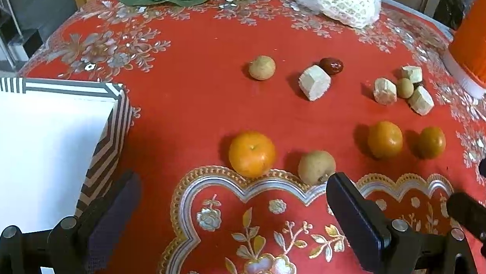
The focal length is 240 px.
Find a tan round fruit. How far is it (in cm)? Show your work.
Location: (316, 166)
Edges: (300, 180), (329, 153)
Size in pixels = sqrt((329 - 300)^2 + (180 - 153)^2) = 40 px
Actual size ≈ 2.7 cm
Distance = focal length * actual size / size in pixels = 240 * 2.7 / 40 = 16.2 cm
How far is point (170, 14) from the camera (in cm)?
30.9
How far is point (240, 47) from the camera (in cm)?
26.7
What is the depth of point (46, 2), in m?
1.523
